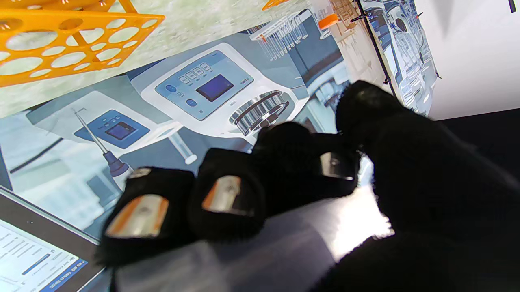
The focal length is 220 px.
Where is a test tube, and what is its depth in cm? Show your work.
Position in the image: (190, 157)
Opposite edges: (173, 134), (192, 161)
Apparent span = sqrt((192 - 173)**2 + (161 - 134)**2) = 33 px
Real span ~ 9.9 cm
Depth = focal length * real span / apparent span = 220 * 9.9 / 33 = 66.0 cm
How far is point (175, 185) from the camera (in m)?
0.07
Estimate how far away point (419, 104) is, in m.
1.83
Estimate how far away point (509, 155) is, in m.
2.68
